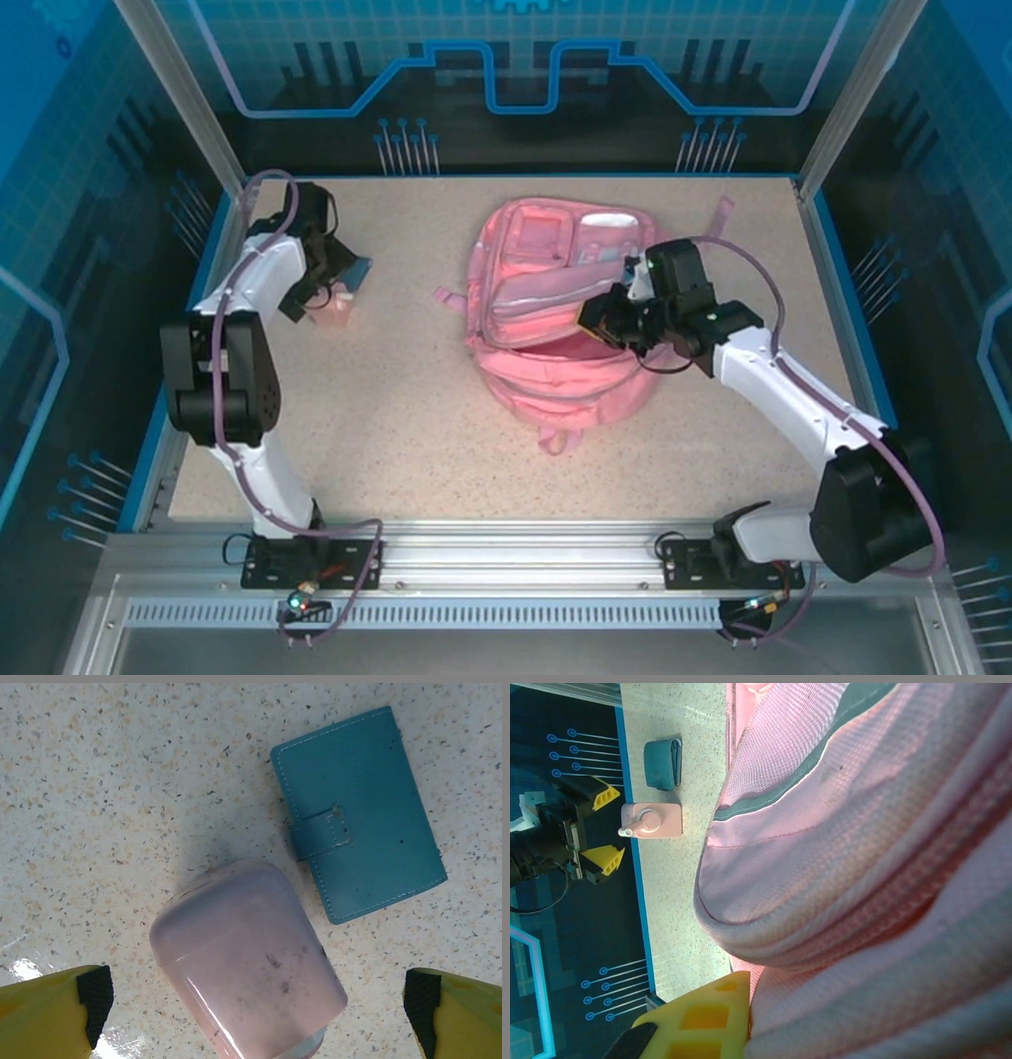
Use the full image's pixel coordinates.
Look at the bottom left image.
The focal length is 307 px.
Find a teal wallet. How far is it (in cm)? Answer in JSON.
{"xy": [357, 812], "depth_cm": 16.4}
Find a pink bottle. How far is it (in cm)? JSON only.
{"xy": [246, 957], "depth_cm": 9.9}
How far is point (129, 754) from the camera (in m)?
0.166
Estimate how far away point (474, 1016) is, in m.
0.064
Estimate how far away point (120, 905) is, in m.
0.170
